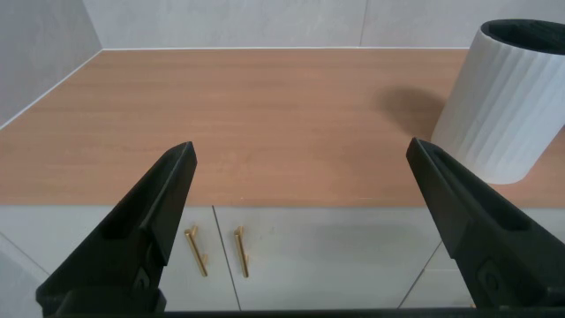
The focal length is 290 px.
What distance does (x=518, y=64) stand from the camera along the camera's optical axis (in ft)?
1.09

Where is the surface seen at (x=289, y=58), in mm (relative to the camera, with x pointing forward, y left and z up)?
(797, -18, 289)

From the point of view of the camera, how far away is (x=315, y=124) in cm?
54.9

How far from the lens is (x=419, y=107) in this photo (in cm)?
60.2

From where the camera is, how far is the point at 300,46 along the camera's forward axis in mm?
857

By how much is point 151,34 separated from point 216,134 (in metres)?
0.51

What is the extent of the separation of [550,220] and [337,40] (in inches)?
25.85

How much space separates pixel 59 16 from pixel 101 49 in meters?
0.16

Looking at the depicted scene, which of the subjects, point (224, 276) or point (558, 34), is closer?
point (558, 34)

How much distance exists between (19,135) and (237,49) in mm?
558

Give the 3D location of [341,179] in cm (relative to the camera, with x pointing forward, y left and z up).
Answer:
(44.0, -9.0, -2.7)

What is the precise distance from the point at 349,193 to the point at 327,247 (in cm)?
14.7

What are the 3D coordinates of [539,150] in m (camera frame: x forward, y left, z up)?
(0.396, -0.362, 0.016)

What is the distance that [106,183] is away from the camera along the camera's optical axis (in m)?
0.43

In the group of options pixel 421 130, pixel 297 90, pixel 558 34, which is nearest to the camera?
pixel 558 34

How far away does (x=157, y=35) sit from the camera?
2.696ft

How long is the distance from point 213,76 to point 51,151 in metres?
0.37

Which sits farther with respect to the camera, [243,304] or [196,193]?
[243,304]

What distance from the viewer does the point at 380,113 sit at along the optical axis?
1.915 feet

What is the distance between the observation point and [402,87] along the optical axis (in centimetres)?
67.2

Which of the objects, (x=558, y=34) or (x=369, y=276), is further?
(x=369, y=276)

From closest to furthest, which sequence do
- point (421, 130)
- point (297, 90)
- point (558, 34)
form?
point (558, 34) < point (421, 130) < point (297, 90)

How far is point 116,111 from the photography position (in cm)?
58.4
